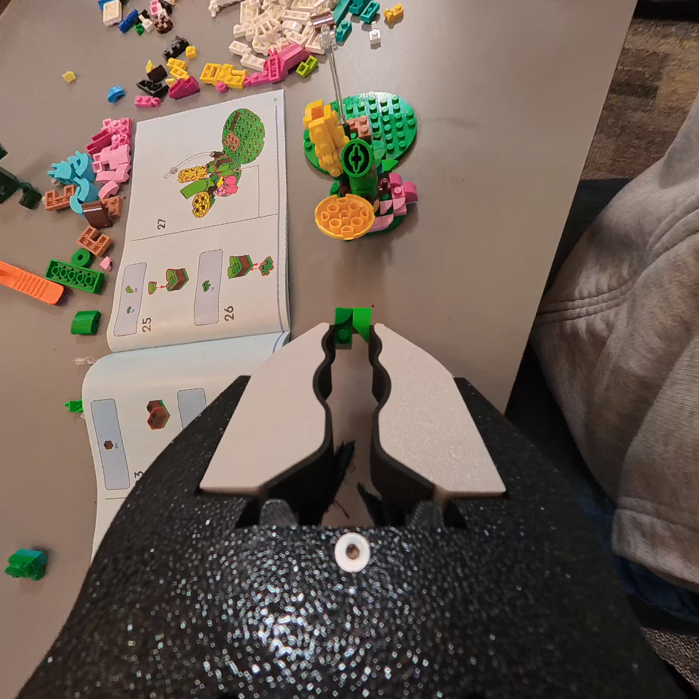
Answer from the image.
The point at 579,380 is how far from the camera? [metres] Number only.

0.207

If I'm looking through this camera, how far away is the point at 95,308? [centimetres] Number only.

21.1

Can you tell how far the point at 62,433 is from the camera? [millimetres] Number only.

192

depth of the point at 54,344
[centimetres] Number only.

20.8

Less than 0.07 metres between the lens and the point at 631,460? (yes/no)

No.

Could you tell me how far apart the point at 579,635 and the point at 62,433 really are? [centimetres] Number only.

26.7

